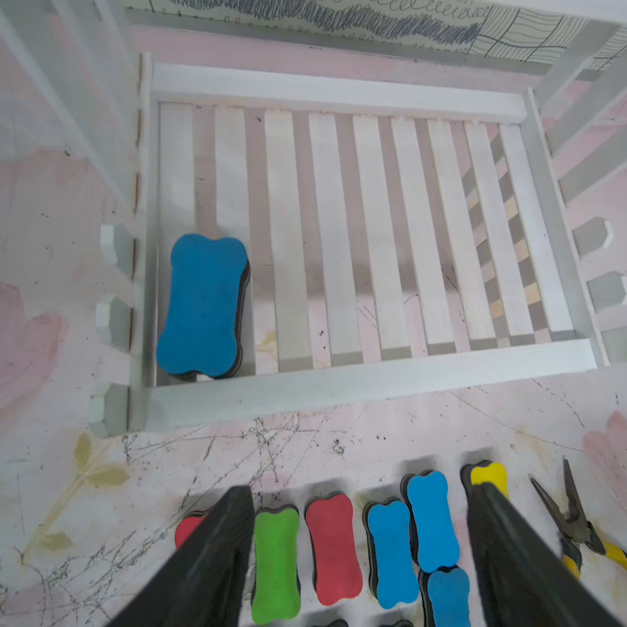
Q1. 6.4 cm forward along the gripper axis — would that still leave it short of the red eraser at pixel (338, 580)? (Y/N)
A1. Y.

Q2. need to line up on the green eraser at pixel (275, 532), how much each way
A rough figure will do.
A2. Left: 7 cm and down: 19 cm.

Q3. how far left-right is the blue eraser at pixel (198, 347) relative to the hand
A rough figure will do.
A3. Left: 8 cm.

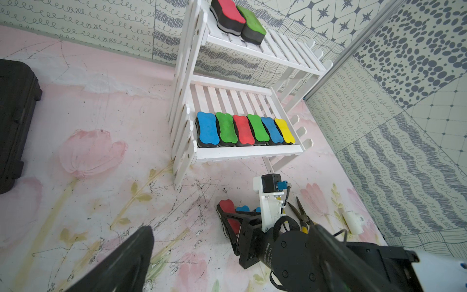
Q4. 10 cm forward along the gripper axis — would that still leave it short of the red-topped eraser at pixel (240, 121)? (Y/N)
A4. Y.

Q5. how far left-right is the red-topped eraser at pixel (240, 121) relative to the hand
A rough figure will do.
A5. Right: 2 cm.

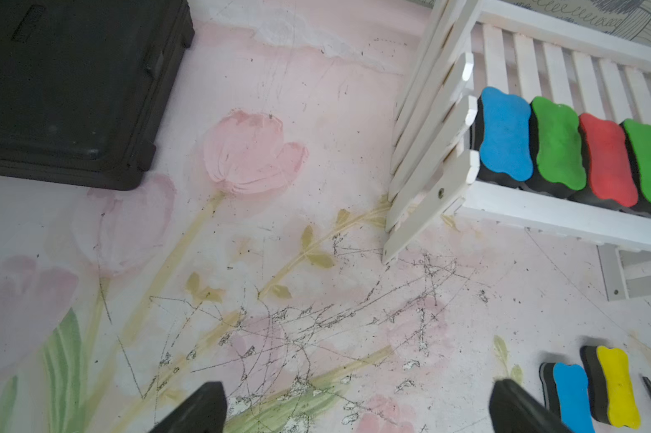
Q6. 50 cm forward along the gripper axis — would that still leave it short of the black case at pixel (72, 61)? (Y/N)
A6. N.

Q7. how far left-right is the red-topped eraser at pixel (607, 162) relative to the hand
A rough figure will do.
A7. Right: 18 cm.

